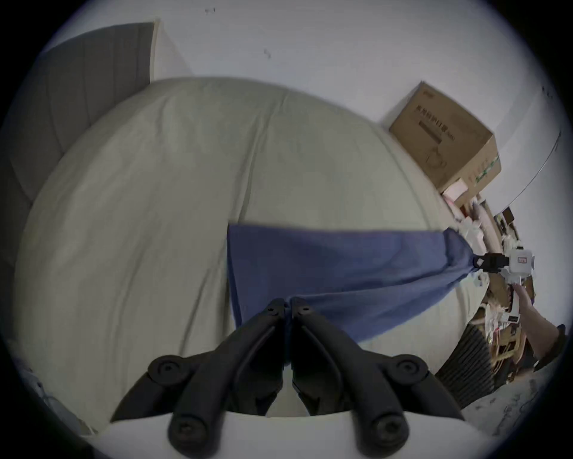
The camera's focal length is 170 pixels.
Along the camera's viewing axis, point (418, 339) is 19 centimeters out.
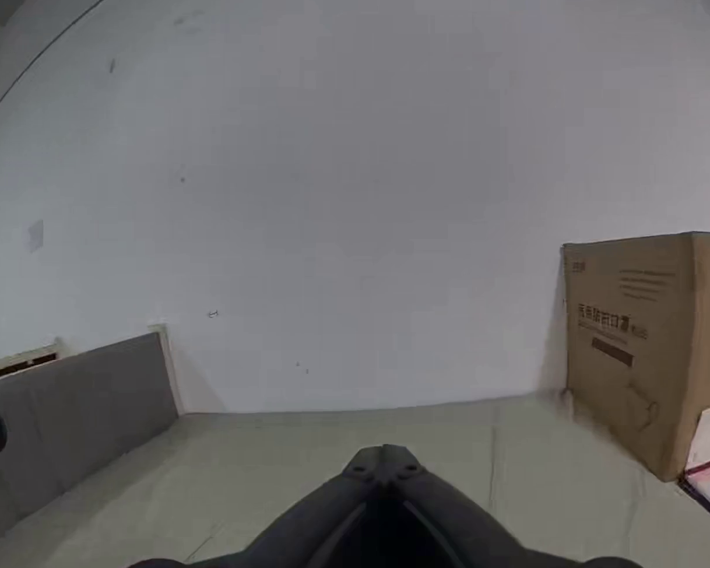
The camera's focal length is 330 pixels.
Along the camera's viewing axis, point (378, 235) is 107 centimeters out.
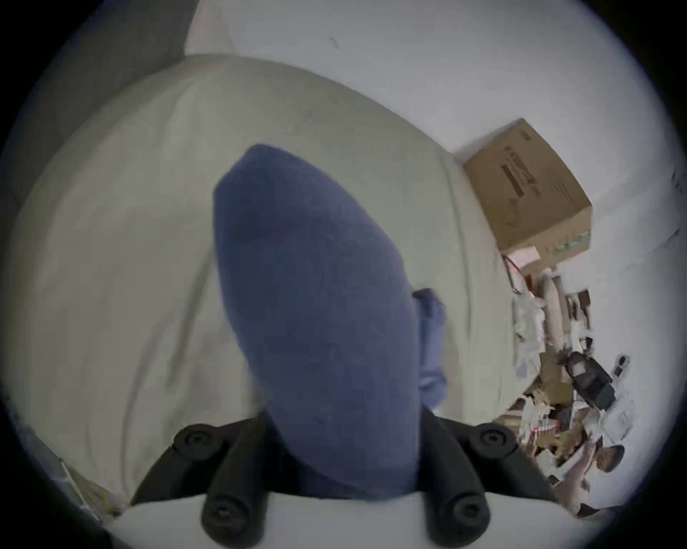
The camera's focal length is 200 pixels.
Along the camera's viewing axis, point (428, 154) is 72 centimeters out.
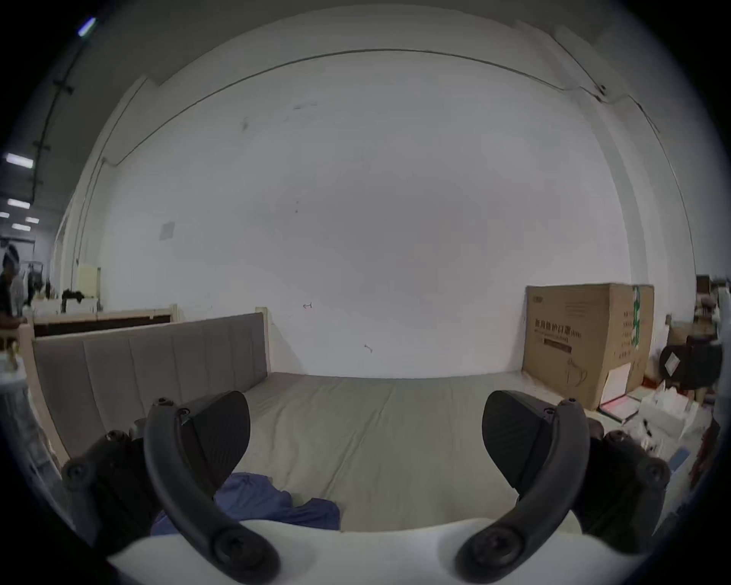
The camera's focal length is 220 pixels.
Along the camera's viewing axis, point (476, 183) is 107 centimeters out.
